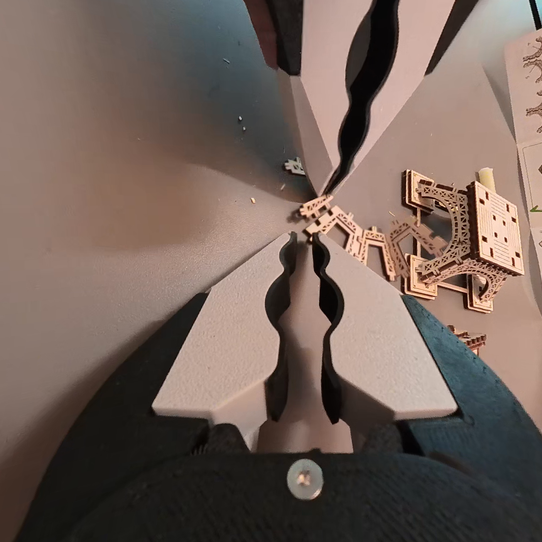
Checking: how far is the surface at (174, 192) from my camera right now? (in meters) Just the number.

0.136

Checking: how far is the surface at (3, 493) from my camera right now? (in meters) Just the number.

0.101

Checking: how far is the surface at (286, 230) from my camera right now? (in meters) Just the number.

0.154

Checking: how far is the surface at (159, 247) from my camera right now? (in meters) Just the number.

0.130

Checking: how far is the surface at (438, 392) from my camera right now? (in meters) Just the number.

0.064

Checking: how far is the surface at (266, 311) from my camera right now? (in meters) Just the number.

0.090

